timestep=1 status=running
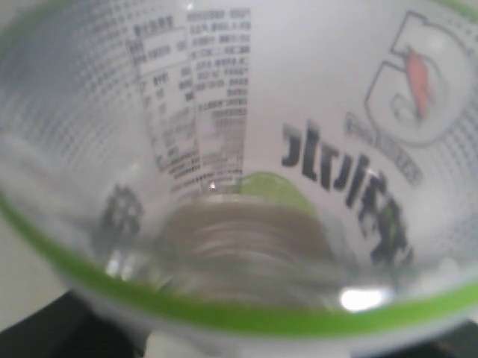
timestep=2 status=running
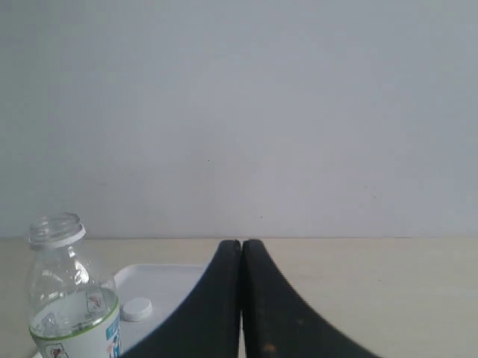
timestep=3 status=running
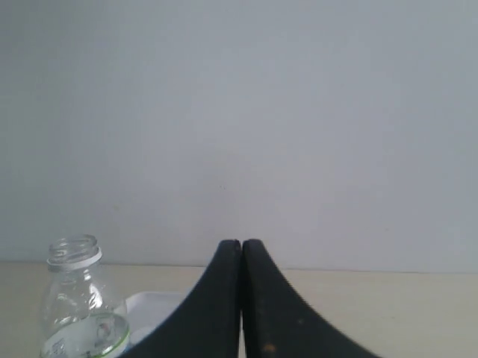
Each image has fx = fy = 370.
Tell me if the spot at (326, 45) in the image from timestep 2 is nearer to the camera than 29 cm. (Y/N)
N

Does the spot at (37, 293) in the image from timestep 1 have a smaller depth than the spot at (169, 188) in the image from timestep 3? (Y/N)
Y

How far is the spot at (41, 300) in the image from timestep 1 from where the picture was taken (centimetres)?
17.0

